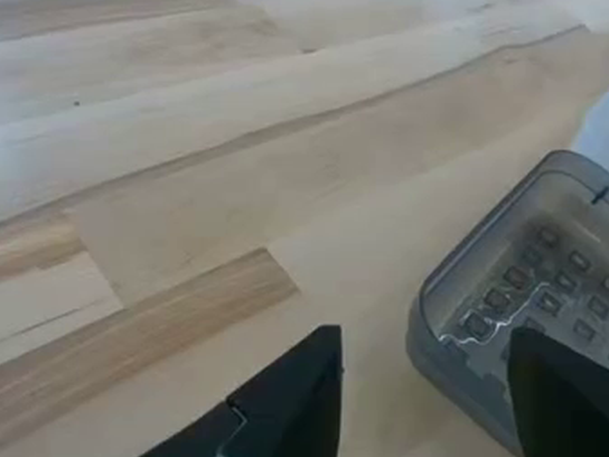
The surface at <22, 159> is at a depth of 216 millimeters.
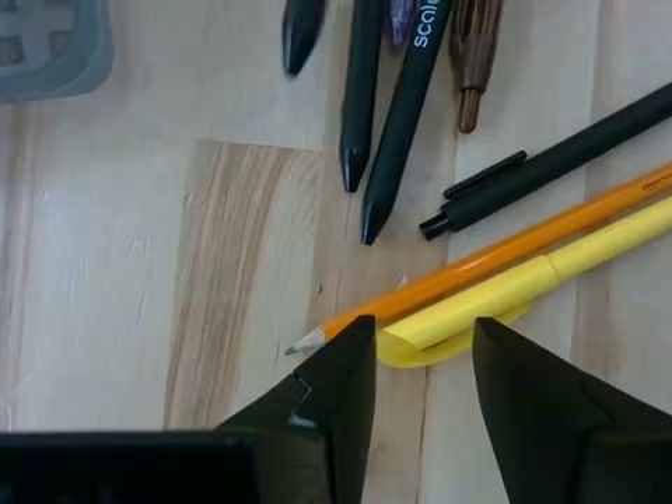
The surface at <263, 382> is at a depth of 149 millimeters.
